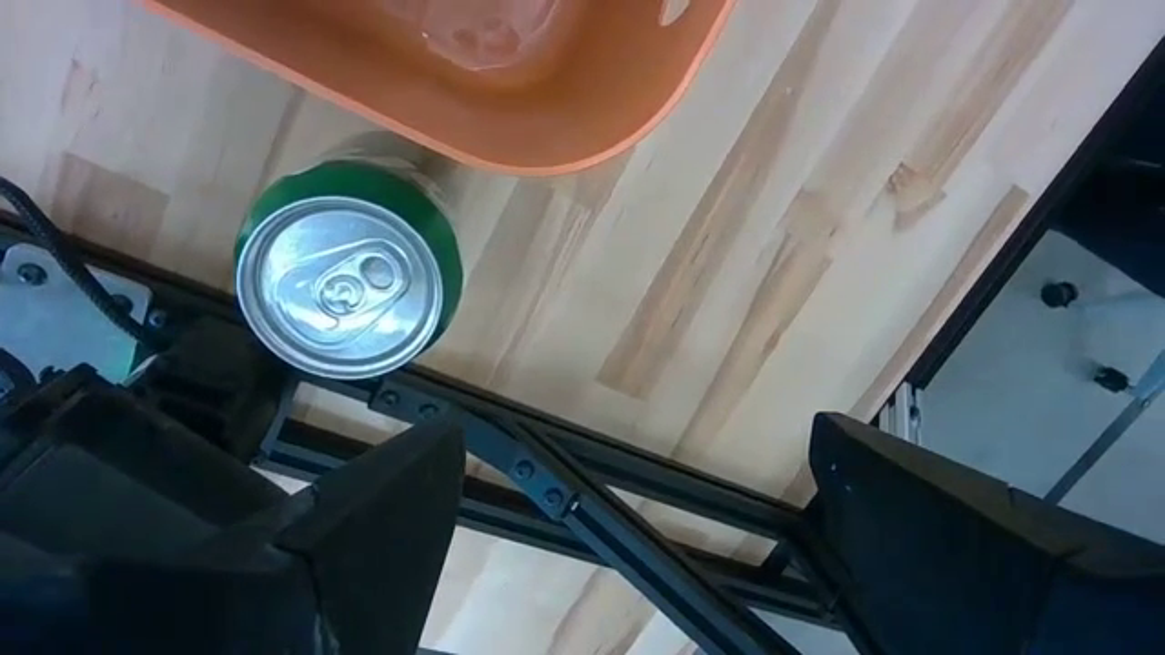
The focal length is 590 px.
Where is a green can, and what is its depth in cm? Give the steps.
Position in the image: (346, 253)
Opposite edges: (246, 318), (449, 220)
Apparent size = √((449 − 246)² + (318 − 220)²) = 225 px
Actual size ≈ 6.3 cm
Depth = focal length × actual size ÷ apparent size = 590 × 6.3 ÷ 225 = 16.5 cm
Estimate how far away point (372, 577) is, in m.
0.070
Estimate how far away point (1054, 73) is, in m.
0.310
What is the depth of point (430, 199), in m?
0.174
